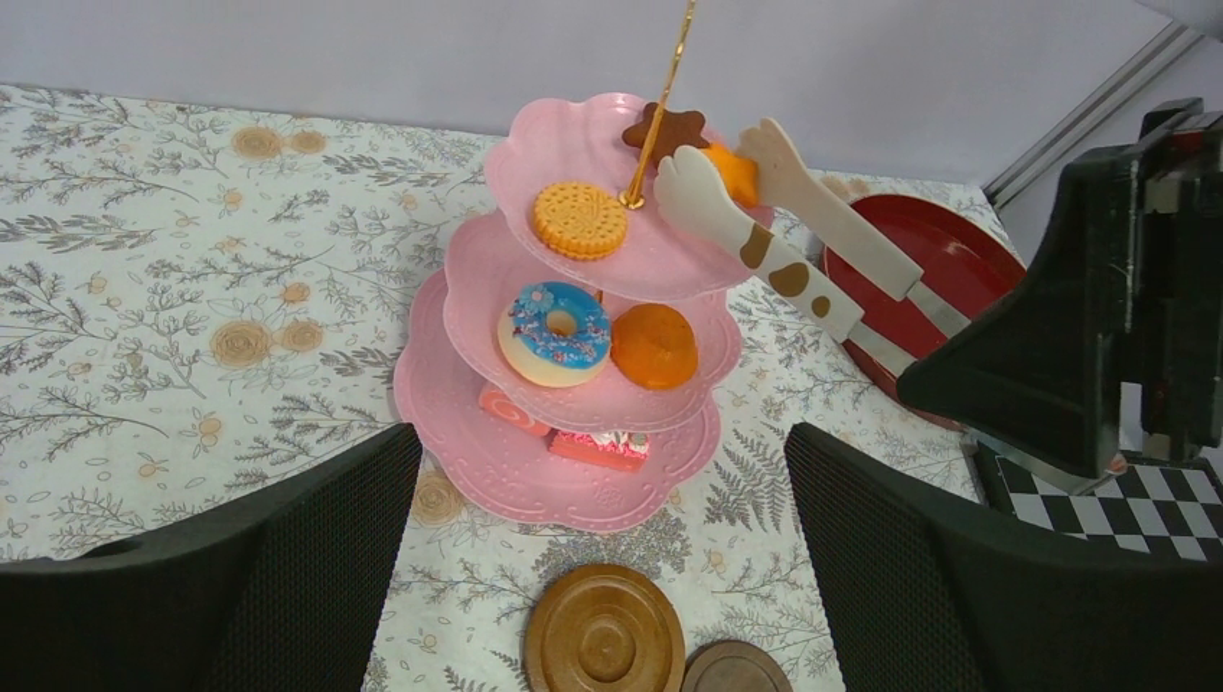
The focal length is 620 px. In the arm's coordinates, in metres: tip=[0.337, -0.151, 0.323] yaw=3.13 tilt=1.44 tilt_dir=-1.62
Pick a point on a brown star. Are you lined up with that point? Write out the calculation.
Brown star: at (681, 126)
Where the gripper would land if lowered straight down: (473, 622)
Gap right in the picture ~ 0.066 m
Gap up in the picture ~ 0.234 m
Picture right, in the arm's axes = (cos(yaw), sin(yaw)) = (cos(3.13), sin(3.13)) = (-1.000, 0.012)
Picture up, in the arm's axes = (-sin(yaw), cos(yaw)) = (-0.012, -1.000)
Move = gap right * picture right + gap up * picture up = 0.066 * (-1.000, 0.012) + 0.234 * (-0.012, -1.000) = (-0.069, -0.233) m
Target = tip + move = (0.337, -0.151) + (-0.069, -0.233) = (0.268, -0.384) m
Distance to move = sqrt((-0.069)**2 + (-0.233)**2) = 0.243 m
Lined up (within 0.02 m)? 0.243 >= 0.02, so no
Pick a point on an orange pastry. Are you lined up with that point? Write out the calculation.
Orange pastry: at (651, 330)
Where the gripper would land if lowered straight down: (473, 622)
Gap right in the picture ~ 0.080 m
Gap up in the picture ~ 0.158 m
Picture right, in the arm's axes = (cos(yaw), sin(yaw)) = (cos(3.13), sin(3.13)) = (-1.000, 0.012)
Picture up, in the arm's axes = (-sin(yaw), cos(yaw)) = (-0.012, -1.000)
Move = gap right * picture right + gap up * picture up = 0.080 * (-1.000, 0.012) + 0.158 * (-0.012, -1.000) = (-0.082, -0.157) m
Target = tip + move = (0.337, -0.151) + (-0.082, -0.157) = (0.255, -0.308) m
Distance to move = sqrt((-0.082)**2 + (-0.157)**2) = 0.177 m
Lined up (within 0.02 m)? 0.177 >= 0.02, so no
